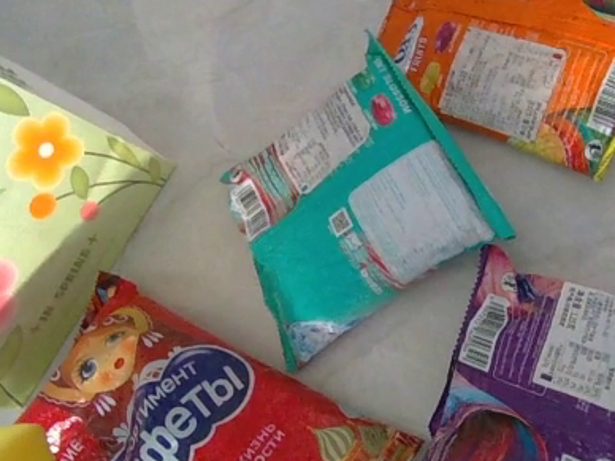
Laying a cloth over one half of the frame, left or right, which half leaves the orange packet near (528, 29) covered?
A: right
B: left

A

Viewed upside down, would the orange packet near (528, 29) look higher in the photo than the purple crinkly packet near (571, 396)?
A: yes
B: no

B

